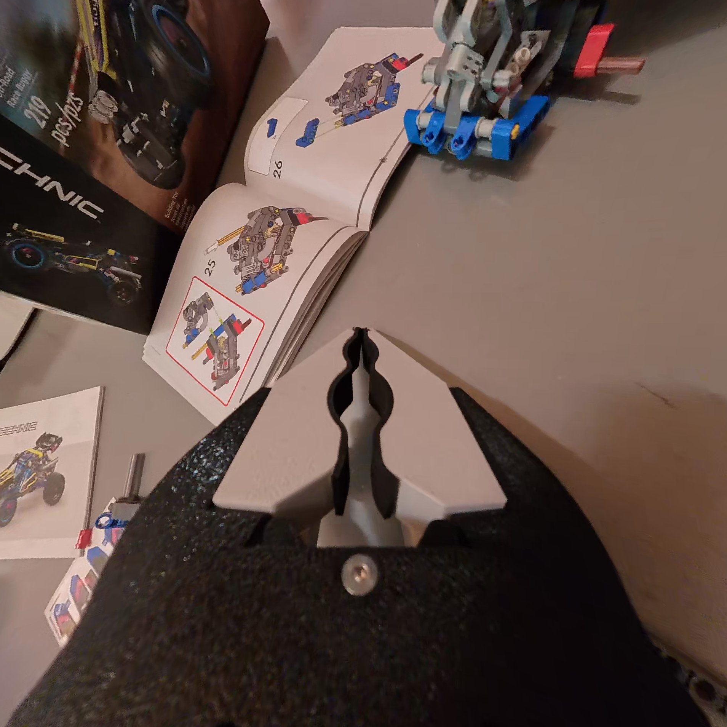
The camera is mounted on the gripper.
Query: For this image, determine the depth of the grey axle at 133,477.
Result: 7.2in
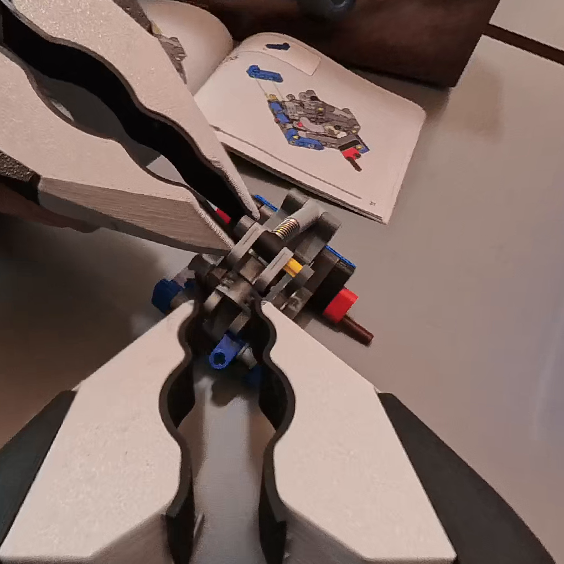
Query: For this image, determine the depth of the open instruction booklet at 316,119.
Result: 10.8in
